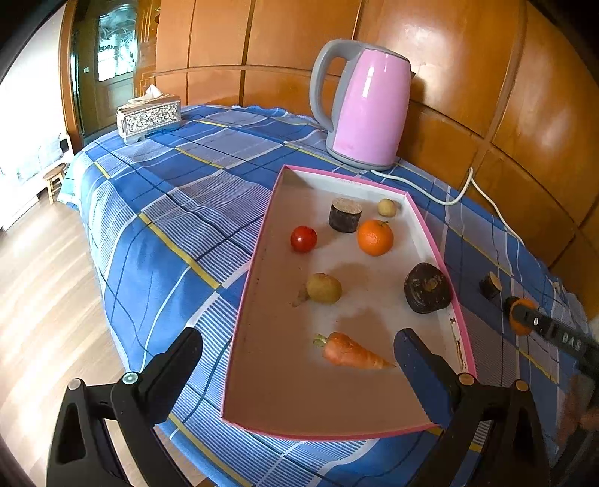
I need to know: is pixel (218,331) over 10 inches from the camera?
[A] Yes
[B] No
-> B
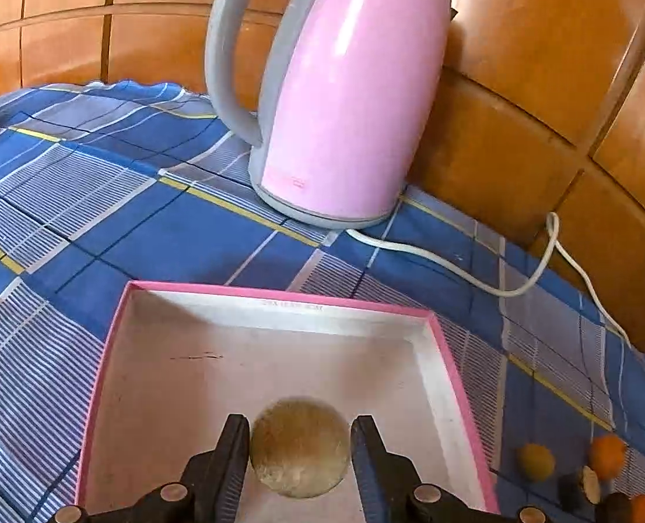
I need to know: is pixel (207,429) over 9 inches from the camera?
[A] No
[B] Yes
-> A
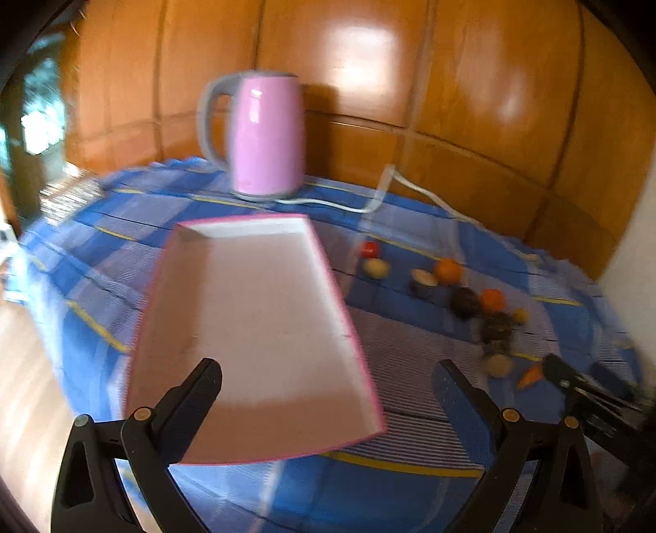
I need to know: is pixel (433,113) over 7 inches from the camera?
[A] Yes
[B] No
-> A
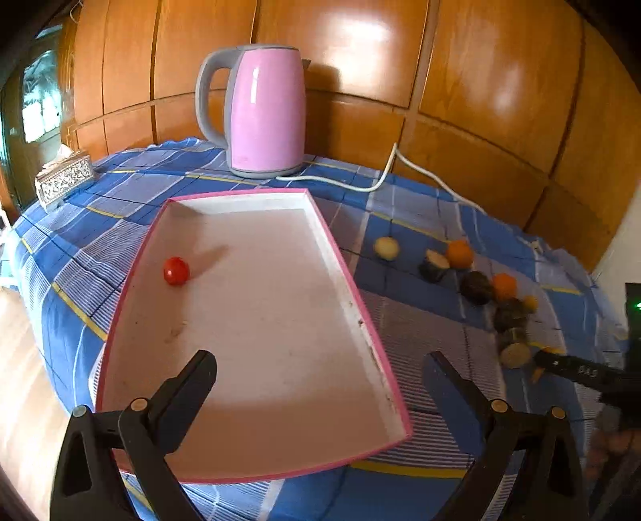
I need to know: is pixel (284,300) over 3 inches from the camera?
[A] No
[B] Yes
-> B
